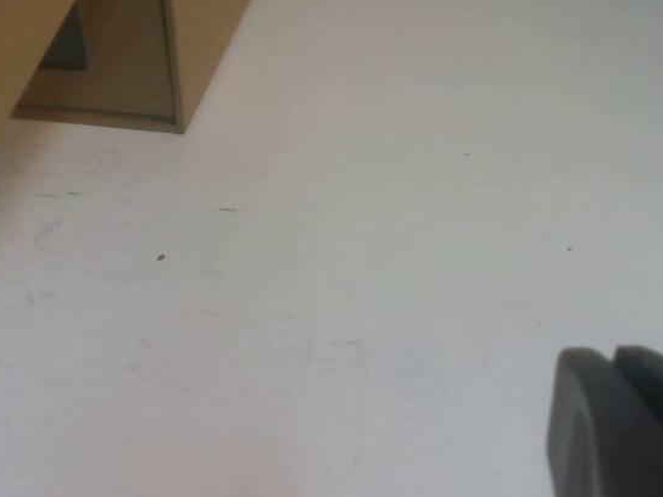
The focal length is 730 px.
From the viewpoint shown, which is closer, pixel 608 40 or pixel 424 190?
pixel 424 190

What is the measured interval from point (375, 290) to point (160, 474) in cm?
12.5

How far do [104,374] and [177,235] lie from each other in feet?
0.295

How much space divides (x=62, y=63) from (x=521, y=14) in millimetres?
353

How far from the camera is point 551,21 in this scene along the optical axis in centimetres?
57.7

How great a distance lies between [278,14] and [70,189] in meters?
0.260

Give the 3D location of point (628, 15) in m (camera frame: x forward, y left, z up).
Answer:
(0.590, -0.234, 0.184)

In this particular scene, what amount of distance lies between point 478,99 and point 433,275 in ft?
0.589

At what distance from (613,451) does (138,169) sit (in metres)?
0.354

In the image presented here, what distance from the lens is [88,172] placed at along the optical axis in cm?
39.9

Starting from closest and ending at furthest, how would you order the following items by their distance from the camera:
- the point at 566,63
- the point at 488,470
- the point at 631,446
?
1. the point at 631,446
2. the point at 488,470
3. the point at 566,63

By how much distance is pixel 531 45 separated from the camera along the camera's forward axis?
541mm

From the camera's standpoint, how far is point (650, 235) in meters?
0.370

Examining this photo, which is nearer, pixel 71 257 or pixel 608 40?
pixel 71 257

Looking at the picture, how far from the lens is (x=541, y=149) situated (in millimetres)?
431

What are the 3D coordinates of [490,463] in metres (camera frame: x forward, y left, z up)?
(0.264, -0.057, -0.077)

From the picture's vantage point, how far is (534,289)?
0.336 metres

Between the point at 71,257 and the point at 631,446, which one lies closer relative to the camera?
the point at 631,446

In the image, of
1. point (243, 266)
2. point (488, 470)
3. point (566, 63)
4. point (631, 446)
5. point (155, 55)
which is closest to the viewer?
point (631, 446)

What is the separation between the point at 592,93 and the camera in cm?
48.7

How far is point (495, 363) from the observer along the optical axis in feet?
0.987

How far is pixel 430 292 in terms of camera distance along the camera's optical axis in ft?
1.091

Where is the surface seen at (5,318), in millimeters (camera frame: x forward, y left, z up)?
(312, 138, -30)
